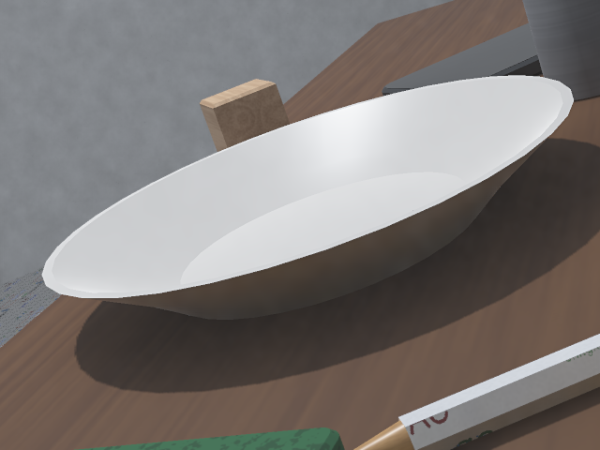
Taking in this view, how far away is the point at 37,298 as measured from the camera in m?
3.392

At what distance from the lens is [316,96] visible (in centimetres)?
58.1

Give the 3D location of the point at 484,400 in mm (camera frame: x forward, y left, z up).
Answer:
(182, -32, -31)

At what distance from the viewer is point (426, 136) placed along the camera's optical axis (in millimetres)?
358

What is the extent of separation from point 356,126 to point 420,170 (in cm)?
4.2

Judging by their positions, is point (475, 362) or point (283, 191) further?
point (283, 191)

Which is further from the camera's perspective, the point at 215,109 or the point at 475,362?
the point at 215,109

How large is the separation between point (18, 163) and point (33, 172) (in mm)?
61

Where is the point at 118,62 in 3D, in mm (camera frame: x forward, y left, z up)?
(3809, 664, 595)

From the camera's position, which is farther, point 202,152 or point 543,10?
point 202,152

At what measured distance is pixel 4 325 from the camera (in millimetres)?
3224

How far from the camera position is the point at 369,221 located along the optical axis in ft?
1.028

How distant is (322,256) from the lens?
0.240m

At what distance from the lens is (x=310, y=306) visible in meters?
0.275

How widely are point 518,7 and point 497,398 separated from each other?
19.31 inches

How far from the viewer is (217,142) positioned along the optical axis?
483mm

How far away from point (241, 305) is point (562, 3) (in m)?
0.176
